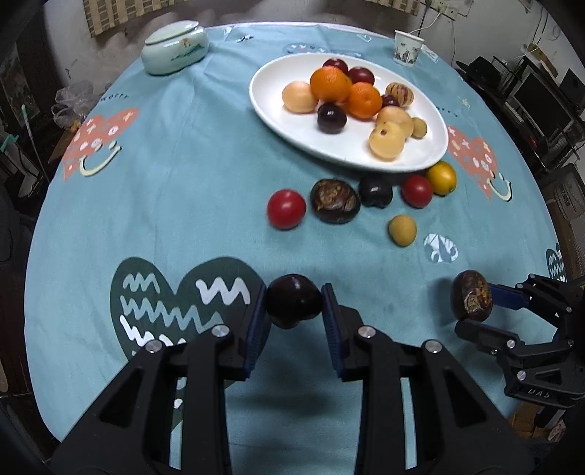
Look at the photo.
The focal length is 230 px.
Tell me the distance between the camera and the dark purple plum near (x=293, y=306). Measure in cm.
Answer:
11.1 cm
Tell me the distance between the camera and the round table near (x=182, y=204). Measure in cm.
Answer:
18.3 cm
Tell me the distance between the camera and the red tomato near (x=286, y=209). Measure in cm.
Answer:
16.8 cm
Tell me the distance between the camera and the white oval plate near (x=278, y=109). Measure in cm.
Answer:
23.3 cm
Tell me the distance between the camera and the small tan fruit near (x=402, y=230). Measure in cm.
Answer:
17.3 cm
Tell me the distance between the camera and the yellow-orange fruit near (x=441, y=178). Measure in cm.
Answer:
19.0 cm
